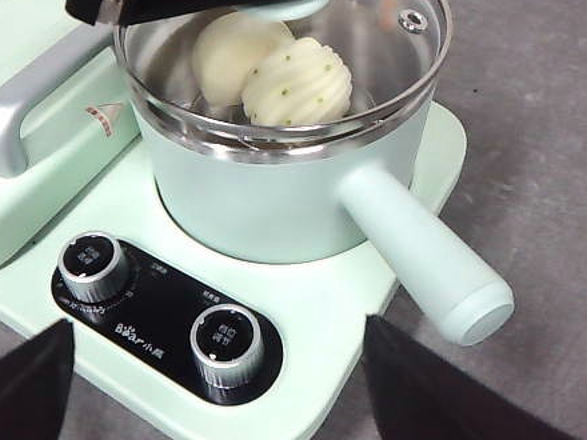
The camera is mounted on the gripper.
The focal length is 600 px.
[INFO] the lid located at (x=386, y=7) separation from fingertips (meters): 0.25
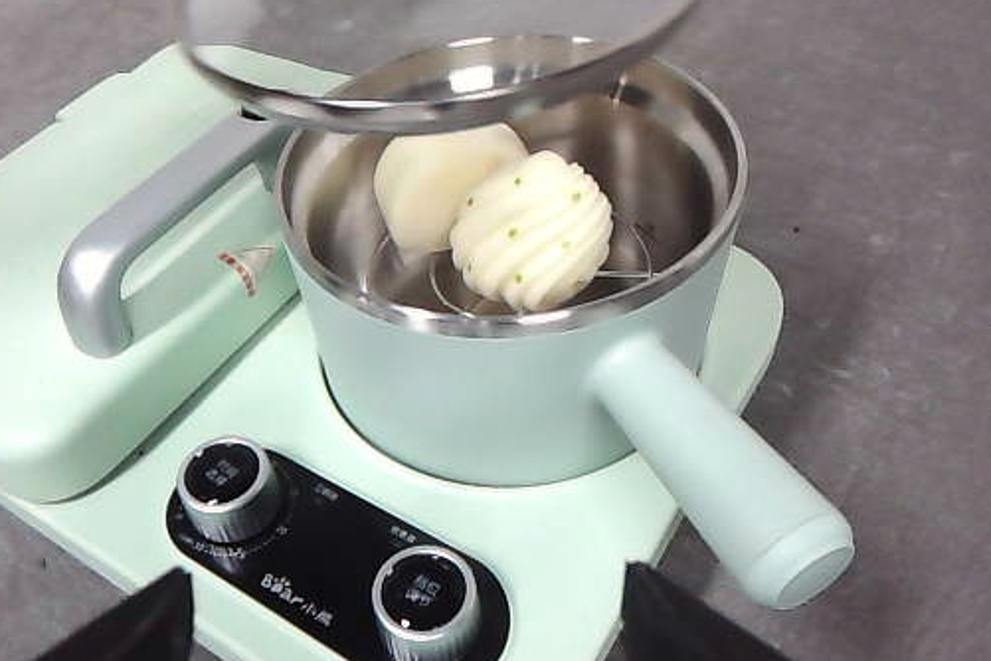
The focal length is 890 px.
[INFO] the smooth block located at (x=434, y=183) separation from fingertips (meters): 0.23
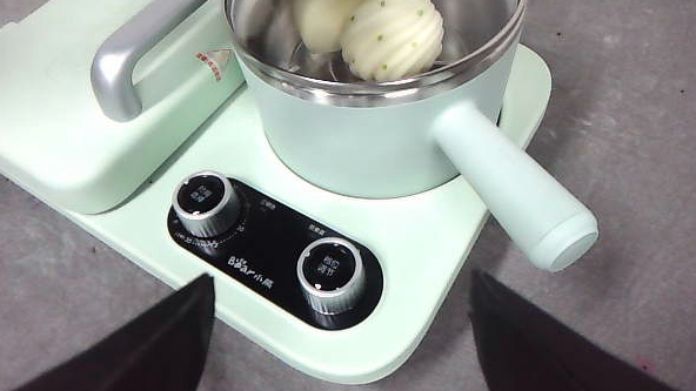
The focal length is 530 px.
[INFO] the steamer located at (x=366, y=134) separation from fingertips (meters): 0.14
